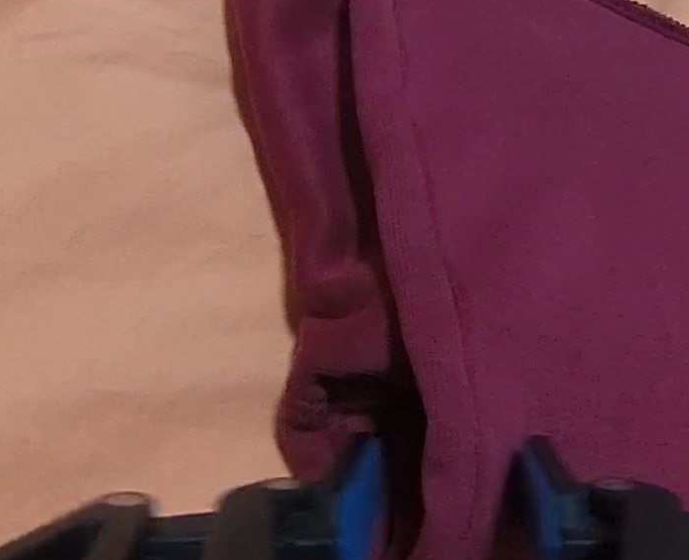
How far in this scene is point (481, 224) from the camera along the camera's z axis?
19.5cm

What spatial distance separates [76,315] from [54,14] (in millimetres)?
115

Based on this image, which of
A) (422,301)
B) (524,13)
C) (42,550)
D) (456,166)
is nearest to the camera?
(42,550)

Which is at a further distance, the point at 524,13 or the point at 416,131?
the point at 524,13

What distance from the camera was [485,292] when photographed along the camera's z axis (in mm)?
183

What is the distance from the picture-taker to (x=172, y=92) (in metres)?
0.23

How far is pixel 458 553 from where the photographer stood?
0.481 feet

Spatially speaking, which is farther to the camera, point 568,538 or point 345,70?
point 345,70

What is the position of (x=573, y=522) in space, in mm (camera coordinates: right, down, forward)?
(33, 35, 100)

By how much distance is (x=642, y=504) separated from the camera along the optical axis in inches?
3.58

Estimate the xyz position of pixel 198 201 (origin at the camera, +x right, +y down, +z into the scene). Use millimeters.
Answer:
(-43, -22, 213)

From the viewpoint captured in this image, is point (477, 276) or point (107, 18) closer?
point (477, 276)

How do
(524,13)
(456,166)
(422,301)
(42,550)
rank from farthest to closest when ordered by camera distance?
1. (524,13)
2. (456,166)
3. (422,301)
4. (42,550)

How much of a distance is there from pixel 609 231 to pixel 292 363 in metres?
0.10

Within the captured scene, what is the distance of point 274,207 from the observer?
0.22 m

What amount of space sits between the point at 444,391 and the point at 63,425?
0.09 m

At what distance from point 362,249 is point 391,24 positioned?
0.08 m

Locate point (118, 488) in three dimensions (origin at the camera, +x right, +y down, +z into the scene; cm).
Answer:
(-5.5, 4.9, 16.7)

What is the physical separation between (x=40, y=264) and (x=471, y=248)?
0.12 meters

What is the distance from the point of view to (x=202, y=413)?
0.595ft

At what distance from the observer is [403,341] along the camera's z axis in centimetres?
16.7

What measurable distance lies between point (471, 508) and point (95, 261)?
0.382 ft

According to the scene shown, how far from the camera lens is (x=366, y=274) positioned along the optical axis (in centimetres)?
18.3
